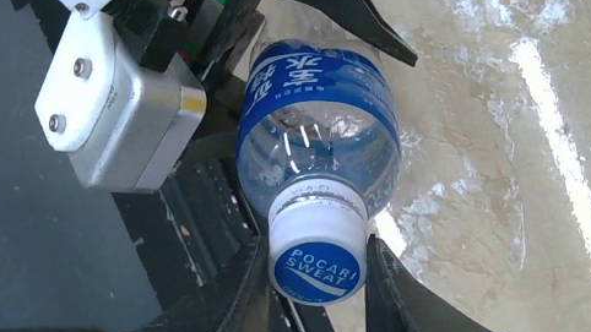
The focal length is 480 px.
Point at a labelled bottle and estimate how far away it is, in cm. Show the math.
Location: (318, 137)
Opposite edges: (237, 151), (398, 177)
Span in the image = √((398 − 237)² + (177 − 151)²) = 163 px
Real span ≈ 6.1 cm
Distance from the camera = focal length × real span / span in the image = 480 × 6.1 / 163 = 18.0 cm
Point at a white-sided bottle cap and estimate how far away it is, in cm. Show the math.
Location: (318, 217)
Opposite edges: (318, 179), (318, 305)
Span in the image = 305 − 179 = 126 px
Real span ≈ 3.8 cm
Distance from the camera = focal length × real span / span in the image = 480 × 3.8 / 126 = 14.5 cm
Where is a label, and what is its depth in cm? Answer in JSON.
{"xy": [315, 272], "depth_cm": 13.8}
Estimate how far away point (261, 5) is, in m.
0.373
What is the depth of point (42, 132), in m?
0.445
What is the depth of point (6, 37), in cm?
43.9
